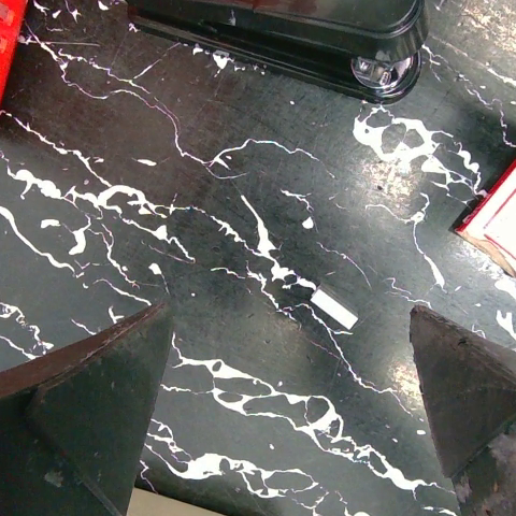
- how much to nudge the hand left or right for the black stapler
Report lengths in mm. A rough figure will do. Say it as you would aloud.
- Right by twenty-five millimetres.
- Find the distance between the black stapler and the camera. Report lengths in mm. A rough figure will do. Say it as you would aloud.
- One hundred sixty-four millimetres.
